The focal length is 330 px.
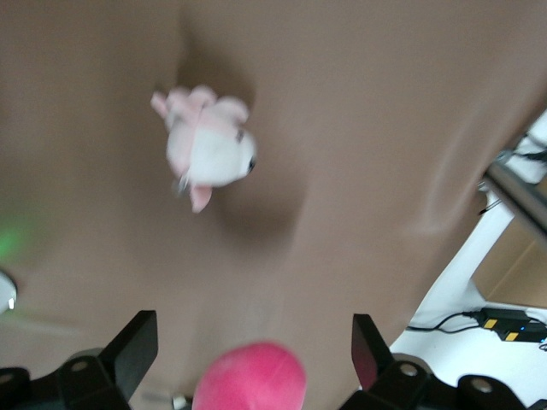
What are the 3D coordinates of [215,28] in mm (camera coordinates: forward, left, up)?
(459, 84, 251)

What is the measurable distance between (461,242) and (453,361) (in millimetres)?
466

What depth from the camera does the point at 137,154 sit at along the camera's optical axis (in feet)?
1.89

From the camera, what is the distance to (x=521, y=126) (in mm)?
533

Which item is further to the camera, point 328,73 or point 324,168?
point 324,168

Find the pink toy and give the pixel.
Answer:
[249, 378]

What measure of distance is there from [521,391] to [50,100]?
4.760 ft

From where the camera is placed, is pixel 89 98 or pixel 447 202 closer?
pixel 89 98

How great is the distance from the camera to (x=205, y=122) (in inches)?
16.00

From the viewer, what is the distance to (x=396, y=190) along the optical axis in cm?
61.0

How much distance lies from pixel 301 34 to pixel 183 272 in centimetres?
53.8

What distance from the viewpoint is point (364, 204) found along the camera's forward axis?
0.63 m

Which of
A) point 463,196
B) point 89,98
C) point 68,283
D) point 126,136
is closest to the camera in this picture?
point 89,98

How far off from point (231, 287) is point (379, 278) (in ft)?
1.11

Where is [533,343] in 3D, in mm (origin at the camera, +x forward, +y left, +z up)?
(889, -697, -366)

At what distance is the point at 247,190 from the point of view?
617mm

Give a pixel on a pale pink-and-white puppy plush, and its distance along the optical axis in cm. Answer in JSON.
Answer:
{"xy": [207, 145], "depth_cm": 40.6}

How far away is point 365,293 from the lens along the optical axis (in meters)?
0.77

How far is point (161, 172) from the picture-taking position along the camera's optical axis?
0.60m
